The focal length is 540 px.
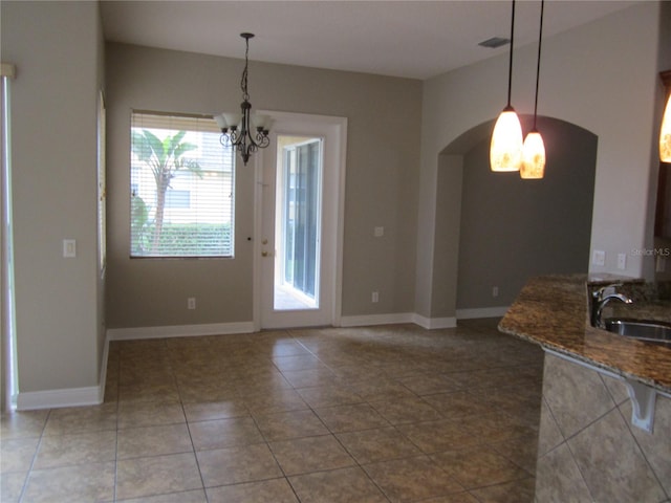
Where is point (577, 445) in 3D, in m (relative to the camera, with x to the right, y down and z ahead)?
(0.95, 0.76, 2.13)

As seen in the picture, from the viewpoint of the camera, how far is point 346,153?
5945 millimetres

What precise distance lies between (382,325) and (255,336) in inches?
59.5

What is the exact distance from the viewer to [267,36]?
4.65m

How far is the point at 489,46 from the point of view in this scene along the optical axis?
15.5 feet

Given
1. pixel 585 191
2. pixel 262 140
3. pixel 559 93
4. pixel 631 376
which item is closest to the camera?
pixel 631 376

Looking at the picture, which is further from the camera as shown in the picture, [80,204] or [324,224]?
[324,224]

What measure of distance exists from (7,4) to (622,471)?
4.04 meters

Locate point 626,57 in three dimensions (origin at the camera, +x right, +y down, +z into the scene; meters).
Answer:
(2.00, -1.34, 3.72)

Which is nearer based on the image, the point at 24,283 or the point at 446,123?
the point at 24,283

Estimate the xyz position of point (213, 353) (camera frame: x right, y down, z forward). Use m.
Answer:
(-1.12, 0.94, 4.97)

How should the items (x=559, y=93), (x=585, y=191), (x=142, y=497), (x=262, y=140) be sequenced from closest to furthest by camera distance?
(x=142, y=497)
(x=559, y=93)
(x=262, y=140)
(x=585, y=191)

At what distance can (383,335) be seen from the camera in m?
5.79

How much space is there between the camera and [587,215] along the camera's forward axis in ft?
23.2

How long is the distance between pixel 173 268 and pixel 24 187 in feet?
6.80

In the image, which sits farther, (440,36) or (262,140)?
(262,140)

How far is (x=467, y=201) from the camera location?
6.49 m

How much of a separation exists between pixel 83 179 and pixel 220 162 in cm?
210

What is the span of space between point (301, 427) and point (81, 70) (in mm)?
2698

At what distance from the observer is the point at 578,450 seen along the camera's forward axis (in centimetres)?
213

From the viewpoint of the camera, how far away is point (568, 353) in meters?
1.84

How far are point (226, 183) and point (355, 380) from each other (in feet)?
8.16

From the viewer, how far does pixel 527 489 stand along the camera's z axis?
2.79 metres
